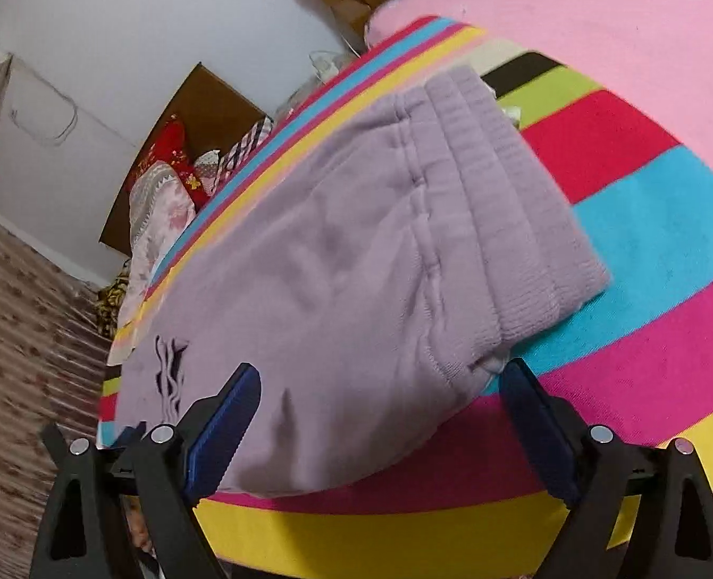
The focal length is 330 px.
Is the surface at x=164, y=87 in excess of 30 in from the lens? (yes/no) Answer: yes
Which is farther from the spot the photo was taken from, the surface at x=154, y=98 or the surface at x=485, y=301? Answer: the surface at x=154, y=98
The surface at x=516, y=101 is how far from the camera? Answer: 6.8 in
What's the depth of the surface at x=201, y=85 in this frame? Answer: 49.2 in
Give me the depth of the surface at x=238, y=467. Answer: 6.6 in
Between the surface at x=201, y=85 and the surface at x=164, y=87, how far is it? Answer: 8.8 in
